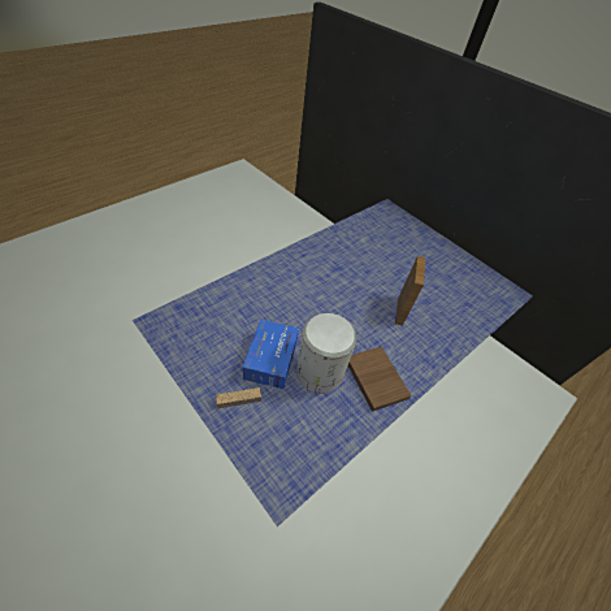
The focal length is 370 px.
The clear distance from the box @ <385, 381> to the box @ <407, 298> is 6.9 cm.
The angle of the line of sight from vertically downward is 41 degrees.
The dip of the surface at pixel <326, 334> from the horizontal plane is 0 degrees.
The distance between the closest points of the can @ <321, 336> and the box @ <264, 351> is 1.0 cm.
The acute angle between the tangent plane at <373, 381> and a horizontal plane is 0 degrees.
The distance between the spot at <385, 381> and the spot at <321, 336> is 14.9 cm.
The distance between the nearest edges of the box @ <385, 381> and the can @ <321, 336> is 1.3 cm.
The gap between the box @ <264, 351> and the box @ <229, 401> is 1.4 cm.
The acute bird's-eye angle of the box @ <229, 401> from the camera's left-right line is 14 degrees.
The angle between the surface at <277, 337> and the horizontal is 0 degrees.
